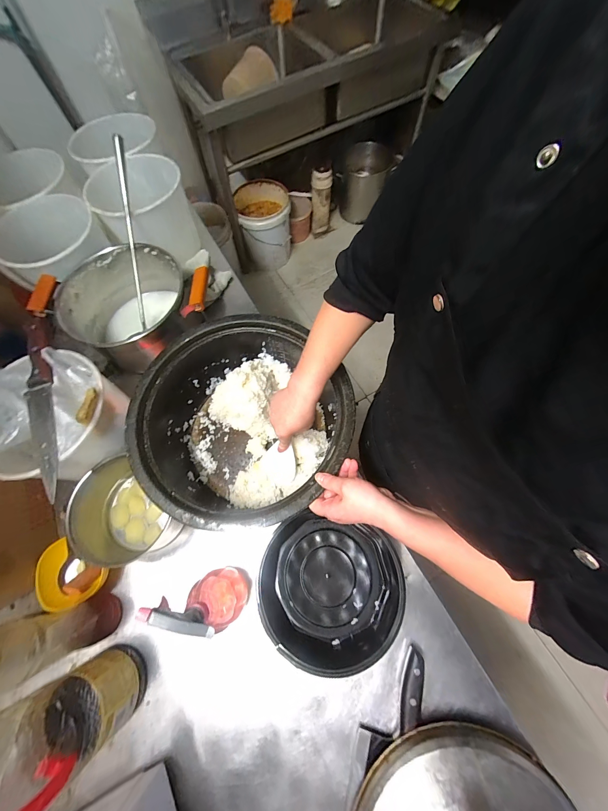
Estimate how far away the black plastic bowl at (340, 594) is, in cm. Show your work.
Opposite edges: (312, 513), (312, 674)
Real span ≈ 26.4 cm
Apparent span = 674 − 513 = 161 px
Focal length ≈ 290 px
Distance from the camera = focal length × real span ÷ apparent span = 290 × 26.4 ÷ 161 = 47.6 cm
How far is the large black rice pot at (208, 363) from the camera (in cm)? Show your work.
Opposite edges: (126, 422), (355, 422)
Real span ≈ 41.7 cm
Apparent span = 355 − 126 = 229 px
Distance from the camera = focal length × real span ÷ apparent span = 290 × 41.7 ÷ 229 = 52.8 cm
